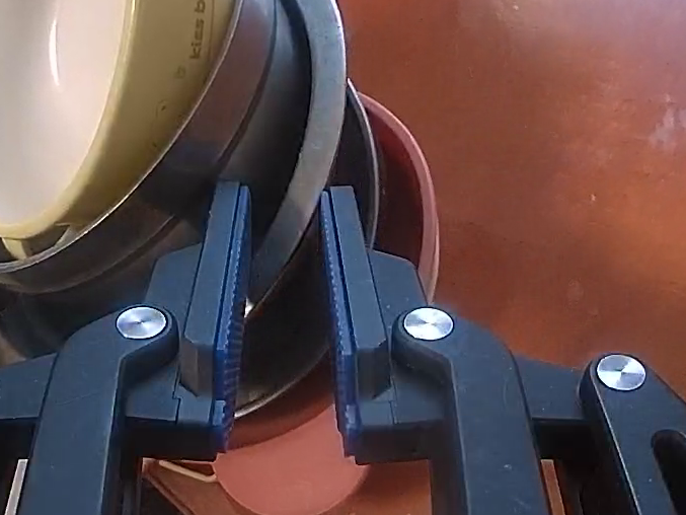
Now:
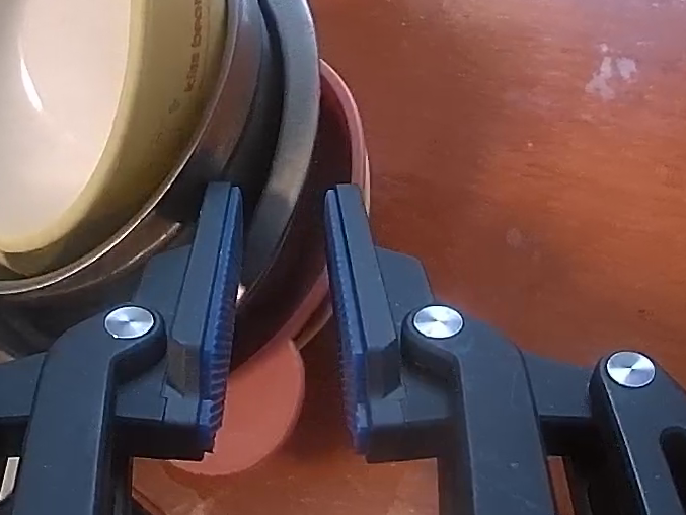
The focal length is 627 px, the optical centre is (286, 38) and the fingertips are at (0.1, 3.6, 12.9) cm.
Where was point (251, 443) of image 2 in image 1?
[315, 485]
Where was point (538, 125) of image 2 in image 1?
[598, 178]
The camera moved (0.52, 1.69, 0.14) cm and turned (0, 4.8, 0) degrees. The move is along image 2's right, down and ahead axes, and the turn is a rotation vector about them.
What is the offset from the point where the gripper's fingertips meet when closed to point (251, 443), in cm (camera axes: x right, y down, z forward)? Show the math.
Match in image 1: (315, 485)
Lens distortion: too large to triangulate
Estimated depth ≈ 12.2 cm
Right of the camera ≈ -0.8 cm
Down from the camera ≈ 9.3 cm
From the fingertips = (right, down, depth) − fingertips = (-0.8, 9.3, 12.2) − (0.1, 3.6, 12.9) = (-0.9, 5.7, -0.7) cm
Between the fingers? no
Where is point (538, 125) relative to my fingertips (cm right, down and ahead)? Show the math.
Match in image 1: (598, 178)
Lens distortion: too large to triangulate
Estimated depth ≈ 18.1 cm
Right of the camera ≈ 7.8 cm
Down from the camera ≈ 2.7 cm
From the fingertips = (right, down, depth) − fingertips = (7.8, 2.7, 18.1) − (0.1, 3.6, 12.9) = (7.7, -0.9, 5.2) cm
Between the fingers? no
